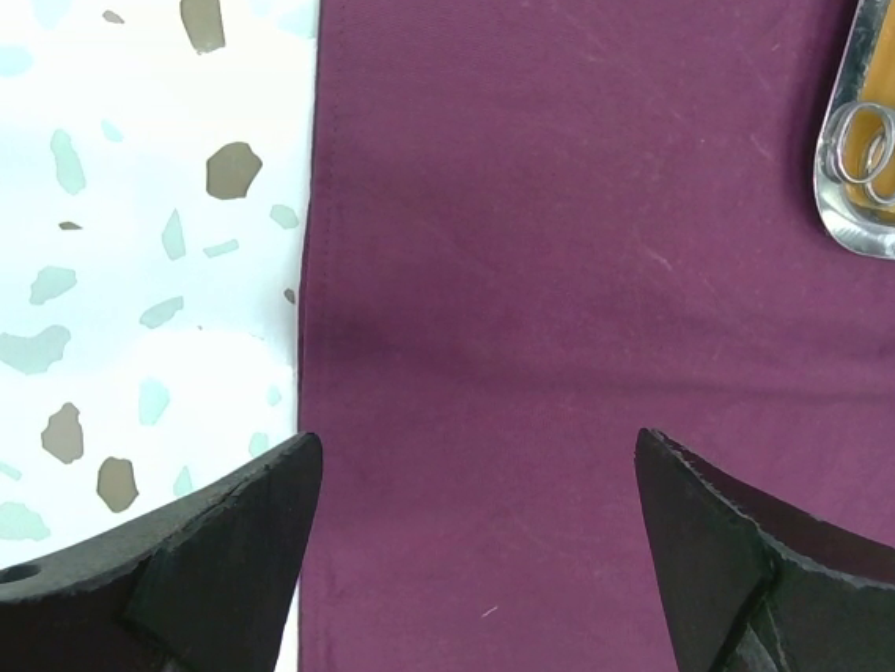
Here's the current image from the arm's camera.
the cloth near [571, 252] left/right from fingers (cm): 2.9 to the right
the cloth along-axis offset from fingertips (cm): 8.6
